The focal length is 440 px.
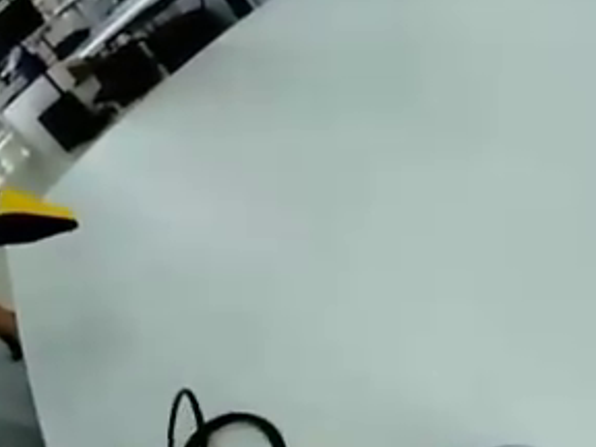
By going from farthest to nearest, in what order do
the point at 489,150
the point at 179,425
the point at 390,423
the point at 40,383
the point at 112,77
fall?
the point at 112,77, the point at 40,383, the point at 489,150, the point at 179,425, the point at 390,423

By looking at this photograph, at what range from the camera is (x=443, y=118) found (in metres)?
0.233

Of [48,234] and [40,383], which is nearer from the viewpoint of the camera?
[48,234]

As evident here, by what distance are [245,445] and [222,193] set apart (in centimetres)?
17.1

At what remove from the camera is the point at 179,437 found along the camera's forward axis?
0.162 meters

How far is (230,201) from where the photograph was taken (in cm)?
27.0

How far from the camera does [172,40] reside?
7.677ft

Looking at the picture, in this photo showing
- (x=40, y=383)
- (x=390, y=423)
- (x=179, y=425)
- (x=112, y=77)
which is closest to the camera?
(x=390, y=423)

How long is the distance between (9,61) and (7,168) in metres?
1.656

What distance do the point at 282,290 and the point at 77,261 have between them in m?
0.203

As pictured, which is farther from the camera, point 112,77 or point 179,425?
point 112,77

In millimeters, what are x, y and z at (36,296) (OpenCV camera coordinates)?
(-212, 60, 307)

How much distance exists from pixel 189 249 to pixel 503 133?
0.189m

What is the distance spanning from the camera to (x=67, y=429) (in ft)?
0.621

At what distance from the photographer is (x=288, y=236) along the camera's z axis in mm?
223

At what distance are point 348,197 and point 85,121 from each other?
11.877 feet

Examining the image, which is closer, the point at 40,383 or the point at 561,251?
the point at 561,251

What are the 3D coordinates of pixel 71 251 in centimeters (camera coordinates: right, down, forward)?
(-18.9, 2.3, 33.2)

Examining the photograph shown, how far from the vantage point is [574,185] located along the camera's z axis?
0.534 ft

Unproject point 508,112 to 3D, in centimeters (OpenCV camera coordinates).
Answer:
(11.6, -5.9, 21.2)

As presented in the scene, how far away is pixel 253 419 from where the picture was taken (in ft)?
0.501

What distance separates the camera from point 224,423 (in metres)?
0.158

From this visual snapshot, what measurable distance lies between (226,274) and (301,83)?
0.191 m
